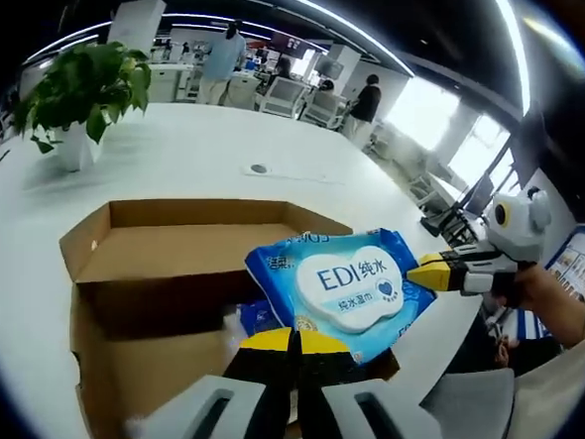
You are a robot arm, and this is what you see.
* **the spot at pixel [473, 235] range from camera (mm):** 679
* **camera range gap the spot at pixel [385, 210] over the spot at pixel [383, 276] (mm):** 445
* **the spot at pixel [147, 183] camera depth (mm):** 336
* **lens-to-spot at pixel [363, 278] distance (mm):** 164
* **the spot at pixel [383, 276] distance from the spot at pixel [363, 278] (mm):** 24
* **further back: the spot at pixel [308, 100] or the spot at pixel [201, 245]:** spot at pixel [308, 100]
* **the spot at pixel [385, 210] → the spot at pixel [147, 183] length (mm):** 644
